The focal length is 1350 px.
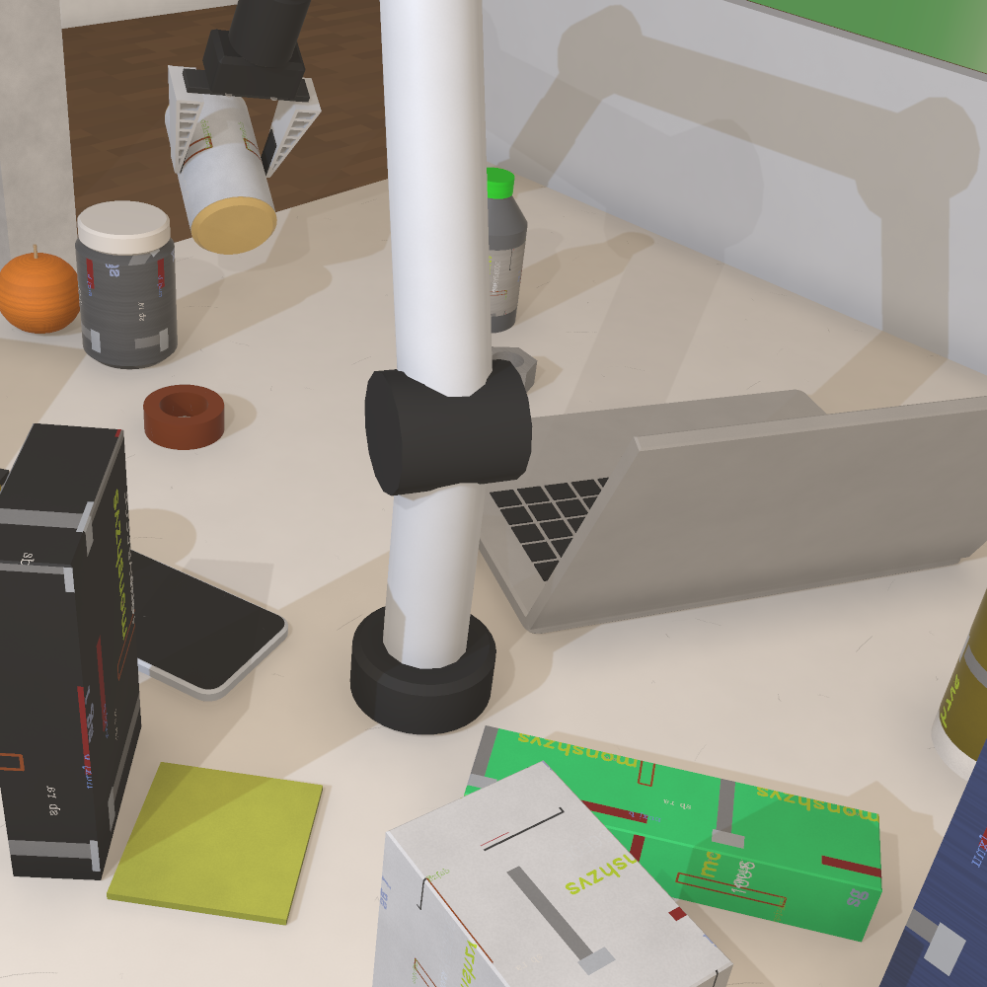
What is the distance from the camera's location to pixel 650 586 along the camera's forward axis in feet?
2.480

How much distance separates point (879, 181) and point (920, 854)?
619 millimetres

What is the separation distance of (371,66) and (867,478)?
147.73 inches

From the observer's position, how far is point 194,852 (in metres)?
0.613

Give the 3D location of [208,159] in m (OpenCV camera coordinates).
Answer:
(-0.216, -0.253, 1.020)

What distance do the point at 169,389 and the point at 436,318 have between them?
1.220 feet

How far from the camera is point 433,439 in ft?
1.956

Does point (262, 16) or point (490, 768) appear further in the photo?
point (262, 16)

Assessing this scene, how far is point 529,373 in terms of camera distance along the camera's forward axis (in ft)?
3.232

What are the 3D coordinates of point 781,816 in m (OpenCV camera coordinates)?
(0.133, 0.150, 0.624)

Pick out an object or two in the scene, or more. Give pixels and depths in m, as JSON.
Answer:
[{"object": "laptop", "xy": [730, 503], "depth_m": 0.686}, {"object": "box", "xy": [716, 834], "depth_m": 0.611}]

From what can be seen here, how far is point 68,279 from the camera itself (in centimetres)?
96.9

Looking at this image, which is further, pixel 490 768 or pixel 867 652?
pixel 867 652

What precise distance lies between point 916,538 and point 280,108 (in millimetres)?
568

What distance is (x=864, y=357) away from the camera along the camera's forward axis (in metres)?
1.099

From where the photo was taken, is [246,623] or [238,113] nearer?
[246,623]

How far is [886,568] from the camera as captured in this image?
841 millimetres

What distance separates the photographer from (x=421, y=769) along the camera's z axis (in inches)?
26.57
